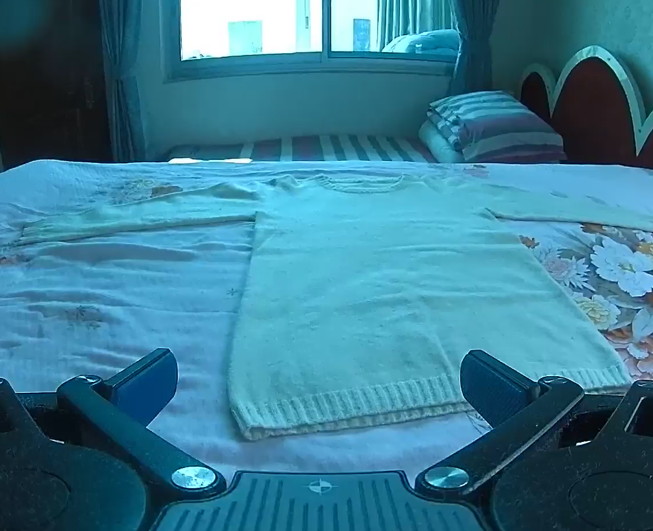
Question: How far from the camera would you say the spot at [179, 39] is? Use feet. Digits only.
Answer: 6.8

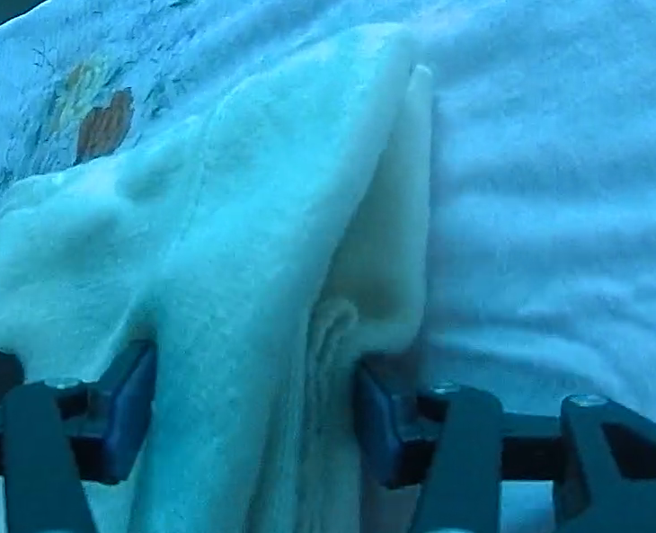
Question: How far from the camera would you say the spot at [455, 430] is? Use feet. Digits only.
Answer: 0.3

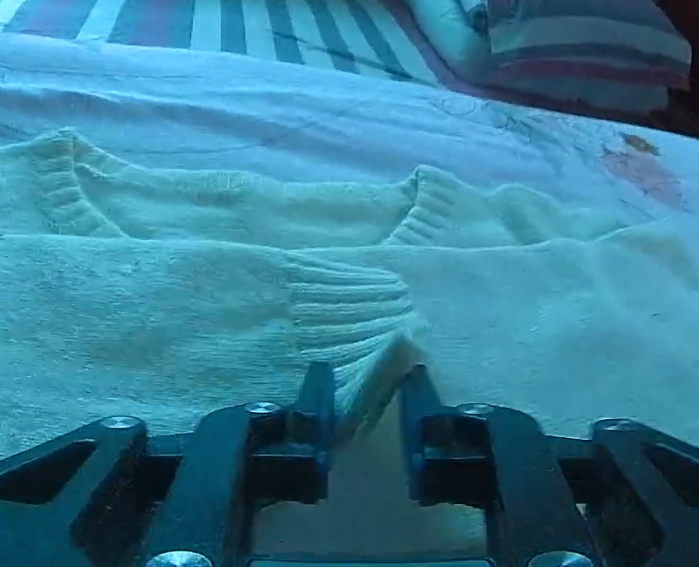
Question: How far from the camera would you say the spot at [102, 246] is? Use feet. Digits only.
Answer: 0.6

